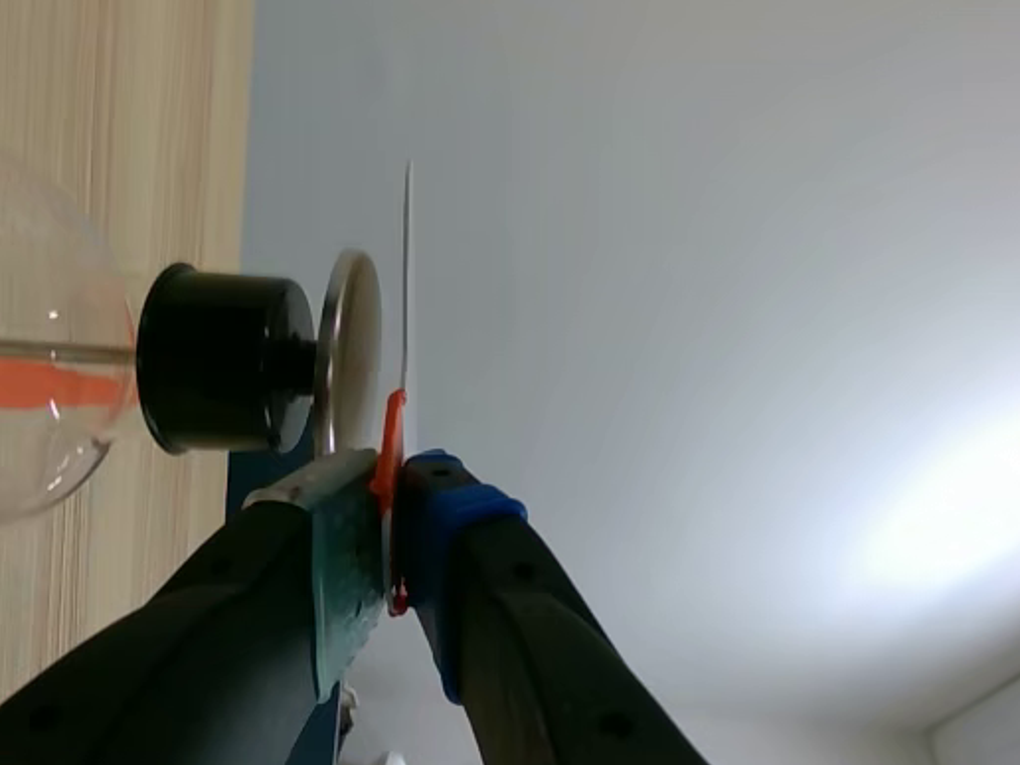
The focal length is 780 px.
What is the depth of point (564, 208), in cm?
102.9
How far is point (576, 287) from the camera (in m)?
1.145
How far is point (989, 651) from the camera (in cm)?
214.3
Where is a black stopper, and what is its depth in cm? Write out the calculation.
Position in the image: (226, 348)
Edge pixels: (226, 275), (226, 449)
Size in pixels = 449 - 275 = 174 px
True size: about 3.5 cm
Distance from the camera = focal length * true size / size in pixels = 780 * 3.5 / 174 = 15.7 cm
